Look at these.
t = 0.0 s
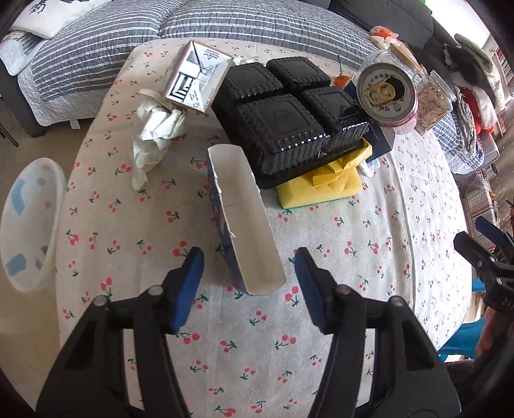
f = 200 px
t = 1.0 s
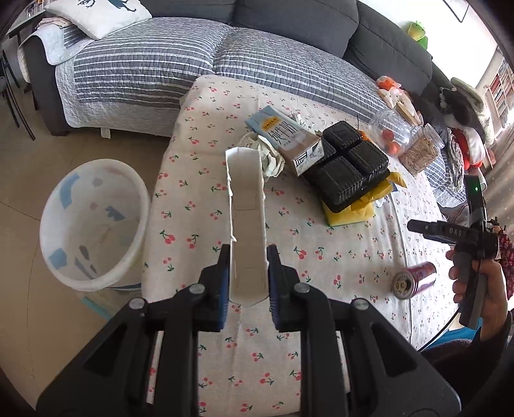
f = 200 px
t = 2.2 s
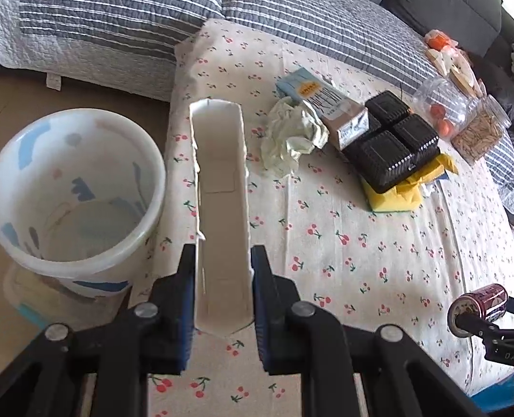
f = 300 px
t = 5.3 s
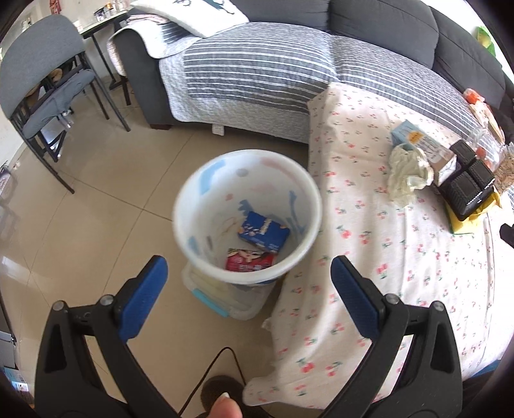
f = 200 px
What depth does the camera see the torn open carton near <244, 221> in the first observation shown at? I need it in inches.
4.2 inches
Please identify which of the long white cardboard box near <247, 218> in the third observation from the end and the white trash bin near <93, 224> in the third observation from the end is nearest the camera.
The long white cardboard box
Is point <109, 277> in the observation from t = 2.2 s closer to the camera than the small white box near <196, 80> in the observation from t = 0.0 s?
Nope
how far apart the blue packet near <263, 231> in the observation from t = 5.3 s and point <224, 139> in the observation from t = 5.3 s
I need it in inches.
19.1 inches
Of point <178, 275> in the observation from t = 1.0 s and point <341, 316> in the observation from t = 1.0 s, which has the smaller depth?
Point <341, 316> in the observation from t = 1.0 s
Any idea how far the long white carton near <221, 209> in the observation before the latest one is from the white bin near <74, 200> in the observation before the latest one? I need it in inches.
14.1 inches
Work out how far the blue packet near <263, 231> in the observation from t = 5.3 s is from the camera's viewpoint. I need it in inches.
15.0 inches
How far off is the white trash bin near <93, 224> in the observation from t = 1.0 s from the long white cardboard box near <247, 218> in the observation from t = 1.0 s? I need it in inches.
13.6 inches
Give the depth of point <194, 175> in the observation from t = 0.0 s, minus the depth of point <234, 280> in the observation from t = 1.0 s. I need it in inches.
2.7 inches
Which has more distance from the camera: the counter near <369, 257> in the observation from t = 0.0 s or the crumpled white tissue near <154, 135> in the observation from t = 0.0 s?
The counter
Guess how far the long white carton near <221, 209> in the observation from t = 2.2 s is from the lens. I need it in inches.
4.8 inches
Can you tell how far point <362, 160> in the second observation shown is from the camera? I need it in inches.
8.6 inches
